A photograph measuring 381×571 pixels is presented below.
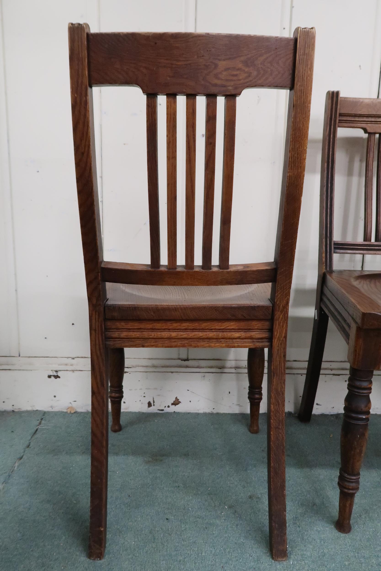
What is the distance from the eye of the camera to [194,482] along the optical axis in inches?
42.3

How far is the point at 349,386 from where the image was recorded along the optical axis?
2.86ft

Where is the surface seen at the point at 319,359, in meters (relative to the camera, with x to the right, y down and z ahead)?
(0.41, 0.24, 1.28)

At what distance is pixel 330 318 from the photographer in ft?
3.52

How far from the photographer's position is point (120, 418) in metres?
1.38

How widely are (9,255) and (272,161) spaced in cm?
95

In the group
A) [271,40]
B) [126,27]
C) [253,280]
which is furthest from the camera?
[126,27]

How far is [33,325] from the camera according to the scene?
142cm

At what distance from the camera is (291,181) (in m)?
0.74

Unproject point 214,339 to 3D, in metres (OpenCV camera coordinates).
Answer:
(0.05, 0.11, 0.83)

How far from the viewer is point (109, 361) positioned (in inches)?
49.0

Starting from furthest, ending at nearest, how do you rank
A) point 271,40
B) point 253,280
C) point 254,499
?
1. point 254,499
2. point 253,280
3. point 271,40

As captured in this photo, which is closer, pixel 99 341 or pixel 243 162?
pixel 99 341

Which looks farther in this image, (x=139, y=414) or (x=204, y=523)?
(x=139, y=414)

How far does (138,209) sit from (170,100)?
66 centimetres

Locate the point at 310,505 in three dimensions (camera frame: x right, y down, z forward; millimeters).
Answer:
(304, 554, 1009)

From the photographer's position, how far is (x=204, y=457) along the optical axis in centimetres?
119

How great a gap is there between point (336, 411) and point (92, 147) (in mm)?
1245

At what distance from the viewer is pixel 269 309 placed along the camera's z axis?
2.69 ft

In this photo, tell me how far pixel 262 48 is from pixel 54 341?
1.14 metres

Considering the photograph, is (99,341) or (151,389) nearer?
(99,341)

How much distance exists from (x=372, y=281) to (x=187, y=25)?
95cm

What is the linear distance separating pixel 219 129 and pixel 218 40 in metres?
0.65
